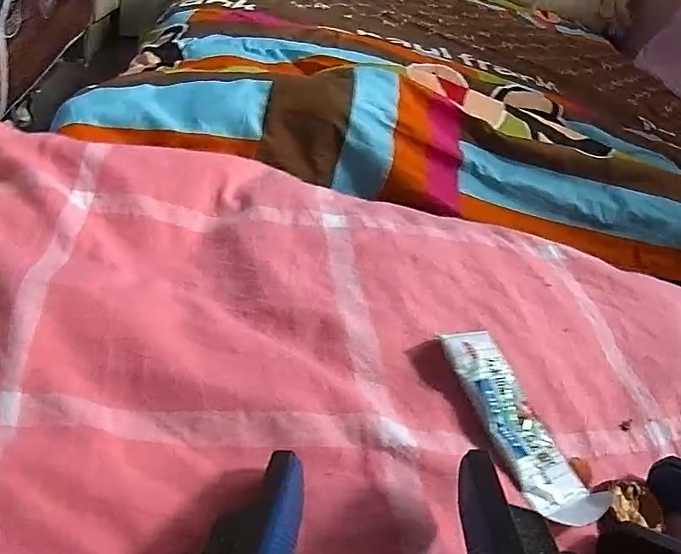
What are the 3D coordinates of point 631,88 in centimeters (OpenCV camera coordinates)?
(71.1, -49.5, 111.0)

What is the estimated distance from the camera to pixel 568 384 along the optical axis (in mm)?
165

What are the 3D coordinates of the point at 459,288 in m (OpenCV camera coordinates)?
(0.043, 0.004, 0.189)

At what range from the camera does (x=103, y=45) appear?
1.615 metres

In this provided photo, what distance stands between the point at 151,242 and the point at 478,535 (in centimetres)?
14.3

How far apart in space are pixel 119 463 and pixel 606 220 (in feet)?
1.792

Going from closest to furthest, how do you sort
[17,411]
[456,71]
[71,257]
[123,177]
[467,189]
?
[17,411] < [71,257] < [123,177] < [467,189] < [456,71]

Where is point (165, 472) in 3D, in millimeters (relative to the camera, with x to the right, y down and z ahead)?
(-42, 45, 112)

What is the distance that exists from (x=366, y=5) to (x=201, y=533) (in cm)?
120.3

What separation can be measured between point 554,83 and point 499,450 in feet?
3.198

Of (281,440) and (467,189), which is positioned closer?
(281,440)

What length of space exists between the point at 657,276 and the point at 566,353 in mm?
472

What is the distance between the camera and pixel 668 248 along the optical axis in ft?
1.763

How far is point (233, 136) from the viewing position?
412 millimetres

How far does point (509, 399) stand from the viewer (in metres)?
0.149

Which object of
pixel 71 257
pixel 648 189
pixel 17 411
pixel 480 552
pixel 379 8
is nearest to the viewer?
pixel 480 552

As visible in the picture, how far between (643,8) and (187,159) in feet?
6.806

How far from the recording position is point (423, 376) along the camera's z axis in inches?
6.03

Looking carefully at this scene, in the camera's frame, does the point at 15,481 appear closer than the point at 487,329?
Yes

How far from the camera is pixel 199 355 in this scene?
14.1 centimetres

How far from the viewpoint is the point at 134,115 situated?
0.401 metres

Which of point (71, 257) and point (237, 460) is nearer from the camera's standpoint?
point (237, 460)

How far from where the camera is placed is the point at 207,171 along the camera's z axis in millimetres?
217
